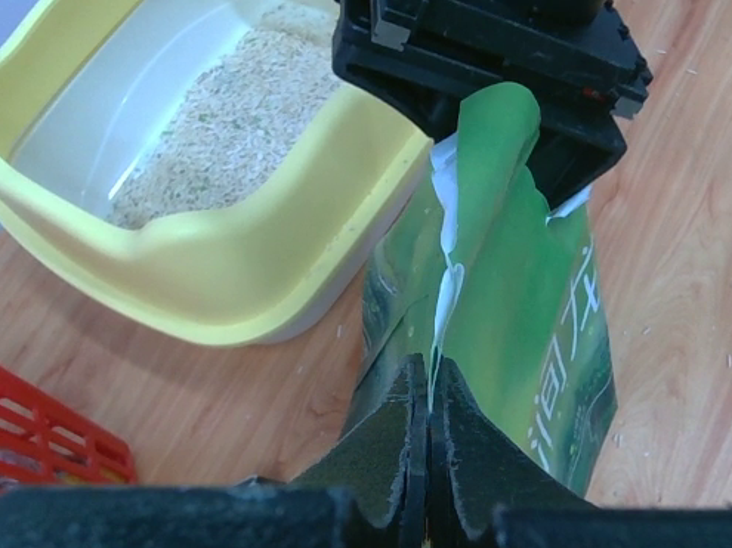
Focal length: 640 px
estimated depth of the point at (225, 175) (centimetres): 53.4
the point at (145, 395) camera distance (centimetres): 48.1
the point at (610, 278) depth (centimetres): 43.3
depth to the point at (349, 8) (centimetres): 18.4
distance the point at (349, 8) to the point at (407, 105) (centimetres): 3.3
depth gap the point at (709, 284) vs the point at (407, 105) (centimetres): 21.4
